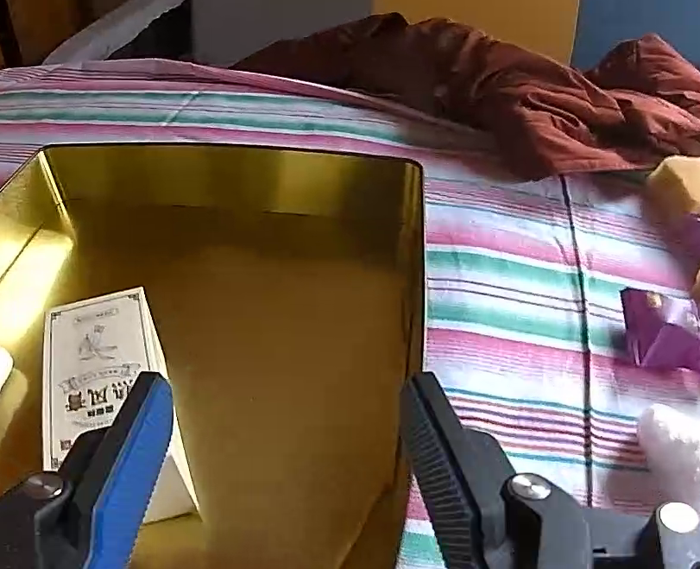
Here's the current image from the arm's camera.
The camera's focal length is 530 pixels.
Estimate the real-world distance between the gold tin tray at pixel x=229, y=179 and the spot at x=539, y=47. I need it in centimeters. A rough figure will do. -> About 76 centimeters apart.
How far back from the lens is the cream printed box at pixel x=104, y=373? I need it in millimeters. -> Maybe 201 millimeters.
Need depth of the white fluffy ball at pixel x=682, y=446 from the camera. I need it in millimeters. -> Estimated at 212 millimeters.
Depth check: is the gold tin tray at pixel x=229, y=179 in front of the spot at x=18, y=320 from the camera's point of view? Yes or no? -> no
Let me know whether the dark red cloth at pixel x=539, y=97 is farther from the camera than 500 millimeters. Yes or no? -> no
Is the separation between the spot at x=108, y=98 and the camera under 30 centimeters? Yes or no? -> no
